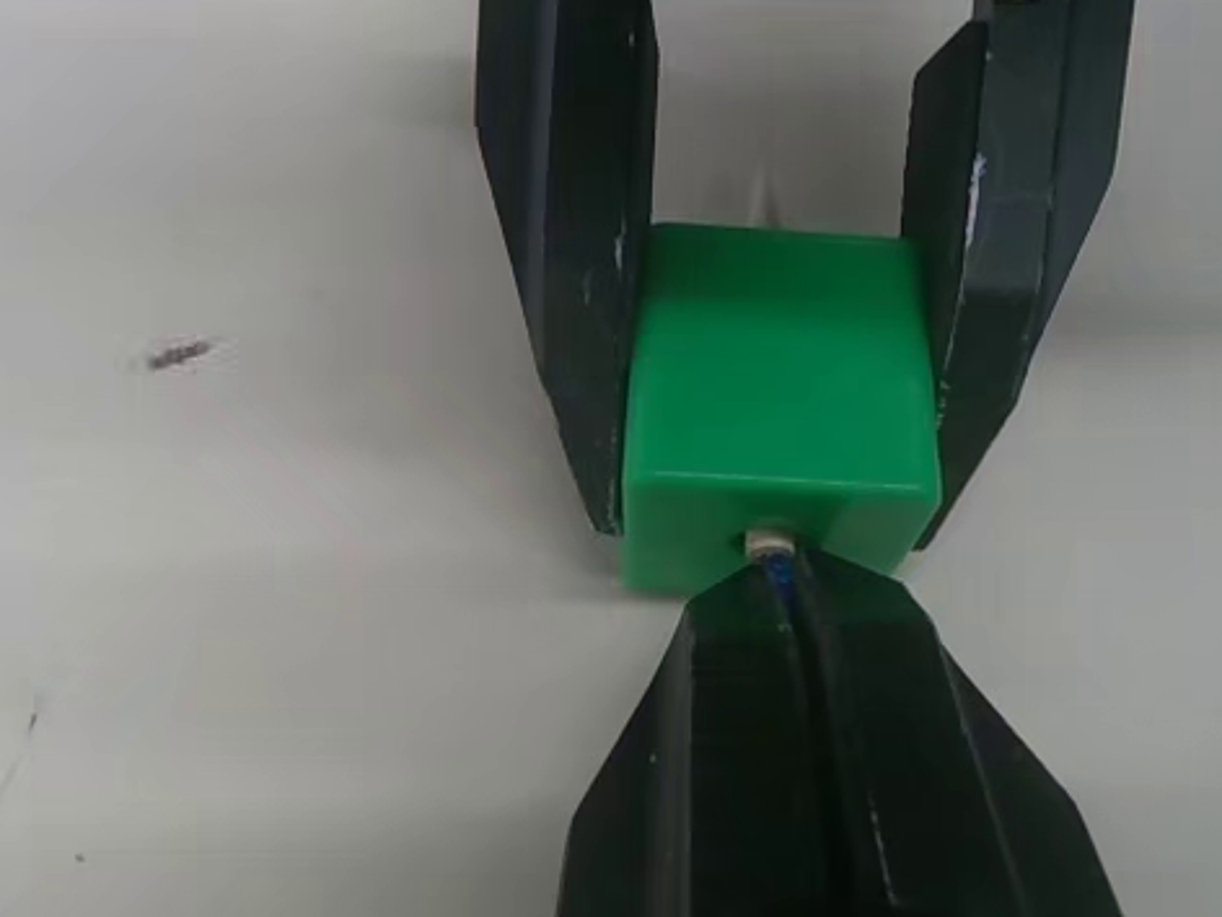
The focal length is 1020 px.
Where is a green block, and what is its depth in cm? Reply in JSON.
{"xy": [783, 389], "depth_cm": 9.5}
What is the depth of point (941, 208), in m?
0.099
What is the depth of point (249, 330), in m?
0.131
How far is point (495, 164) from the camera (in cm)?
9.5
